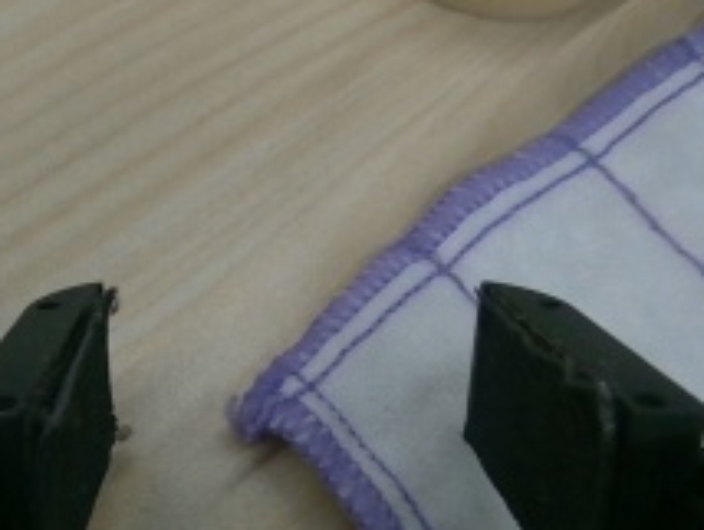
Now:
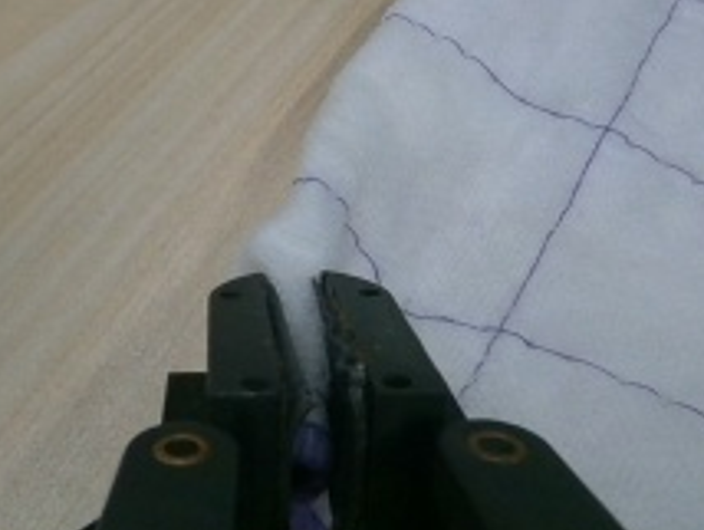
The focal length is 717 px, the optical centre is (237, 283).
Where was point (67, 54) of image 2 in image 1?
hidden
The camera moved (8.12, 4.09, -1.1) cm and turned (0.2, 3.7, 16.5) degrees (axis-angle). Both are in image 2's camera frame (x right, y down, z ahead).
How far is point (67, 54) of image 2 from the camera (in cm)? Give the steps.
Same point in image 1: hidden, so can't triangulate
Depth: about 14.6 cm
